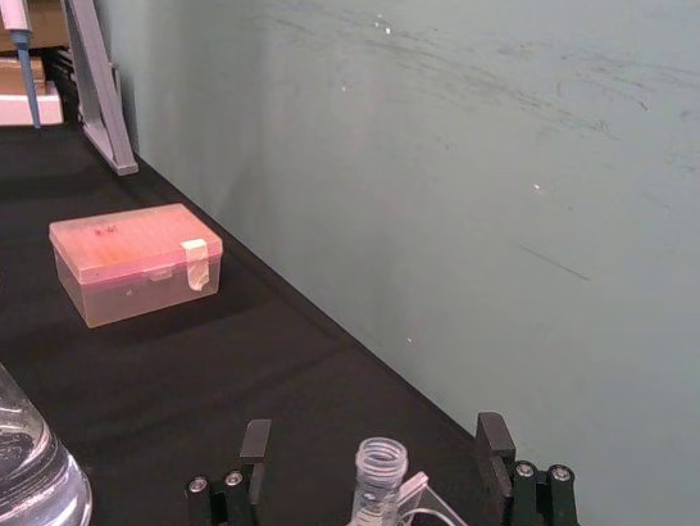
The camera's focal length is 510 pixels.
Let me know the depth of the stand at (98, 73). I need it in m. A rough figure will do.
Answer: 0.58 metres
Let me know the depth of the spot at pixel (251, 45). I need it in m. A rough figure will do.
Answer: 1.01 metres
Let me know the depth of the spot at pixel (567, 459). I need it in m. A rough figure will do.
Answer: 0.72 metres
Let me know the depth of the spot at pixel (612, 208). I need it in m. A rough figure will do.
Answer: 0.59 metres
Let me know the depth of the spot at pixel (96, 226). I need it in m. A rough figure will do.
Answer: 0.42 metres
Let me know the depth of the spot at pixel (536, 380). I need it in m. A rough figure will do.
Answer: 0.73 metres
